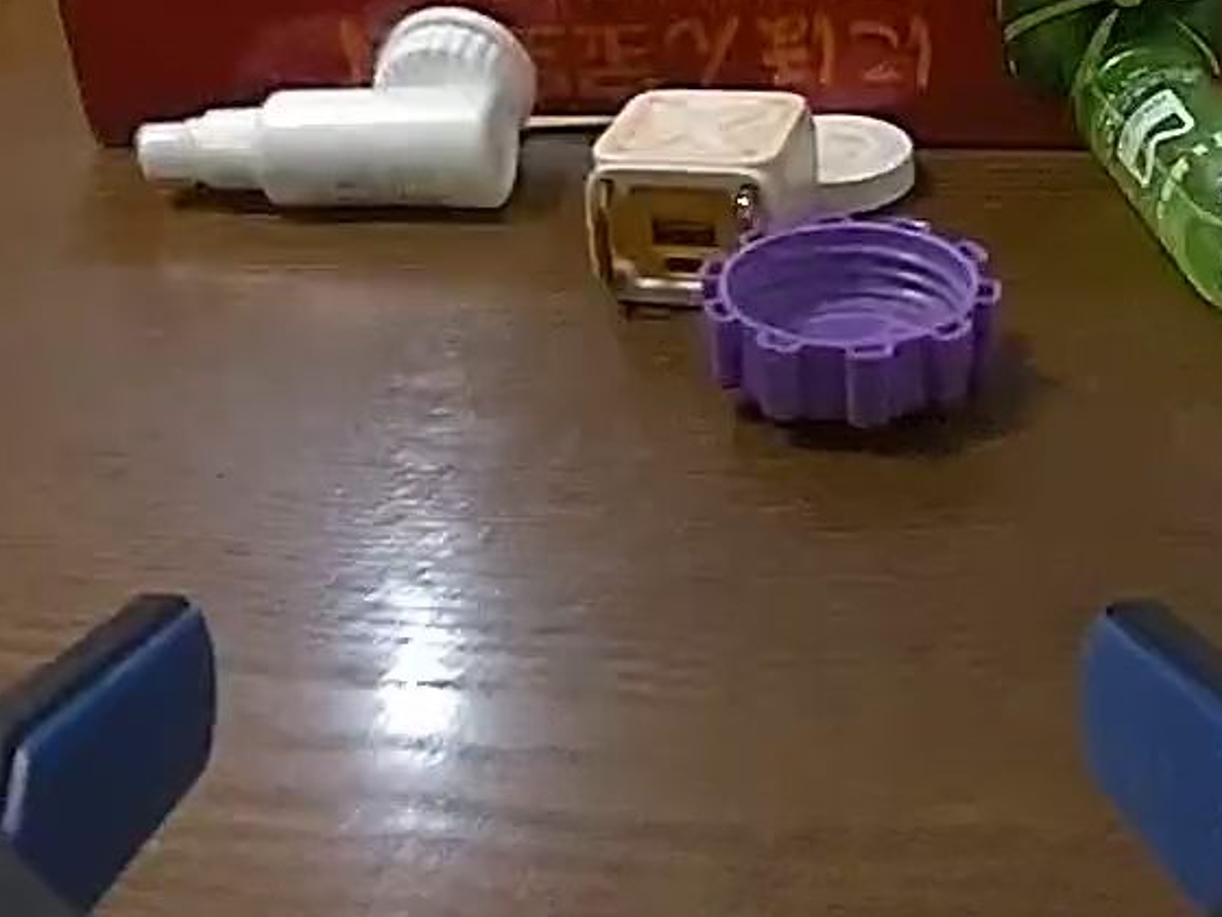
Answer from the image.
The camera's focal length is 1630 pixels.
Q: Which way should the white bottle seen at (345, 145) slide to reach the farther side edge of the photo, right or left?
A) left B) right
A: B) right
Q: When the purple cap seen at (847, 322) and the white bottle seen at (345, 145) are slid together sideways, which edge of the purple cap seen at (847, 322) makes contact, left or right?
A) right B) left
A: B) left
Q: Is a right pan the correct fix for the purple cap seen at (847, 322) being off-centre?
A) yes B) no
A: A) yes
